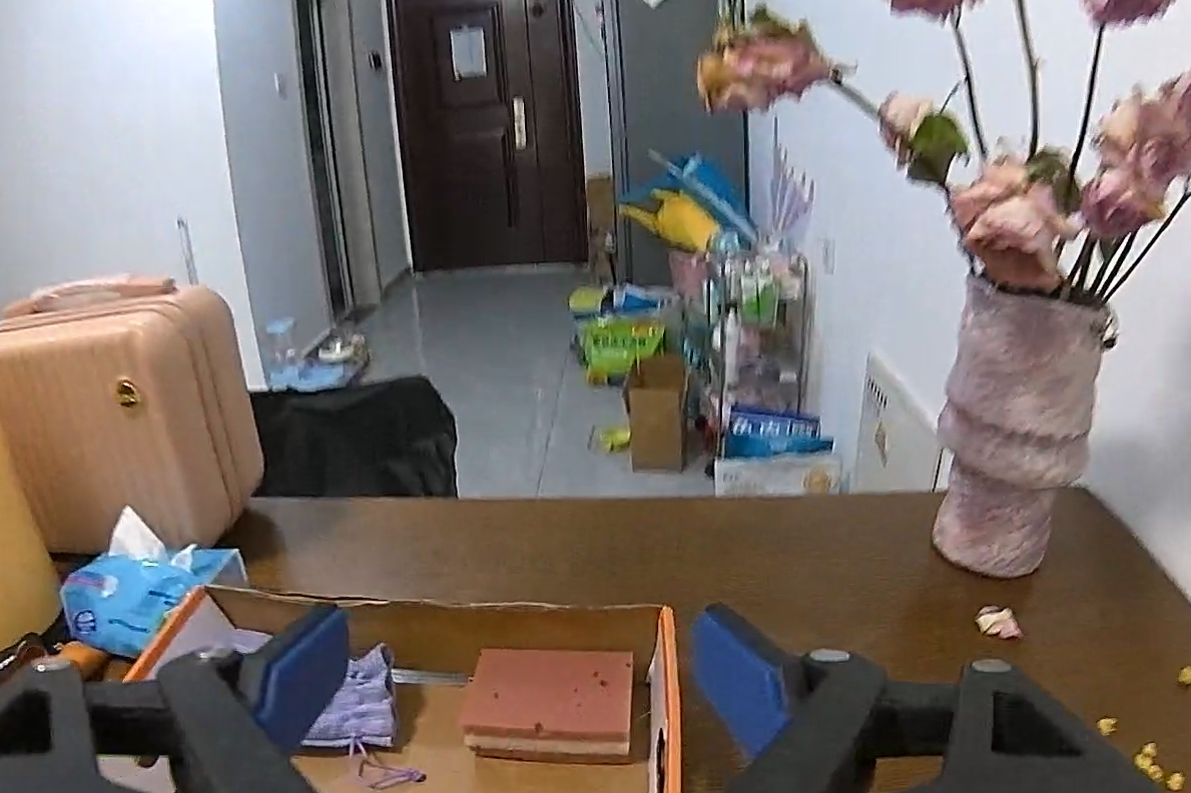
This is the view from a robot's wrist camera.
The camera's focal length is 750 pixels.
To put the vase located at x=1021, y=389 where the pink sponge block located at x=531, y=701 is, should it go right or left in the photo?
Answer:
left
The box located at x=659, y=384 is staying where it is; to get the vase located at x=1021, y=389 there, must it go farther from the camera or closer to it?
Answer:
farther
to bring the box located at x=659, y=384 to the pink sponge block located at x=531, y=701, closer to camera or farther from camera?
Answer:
closer
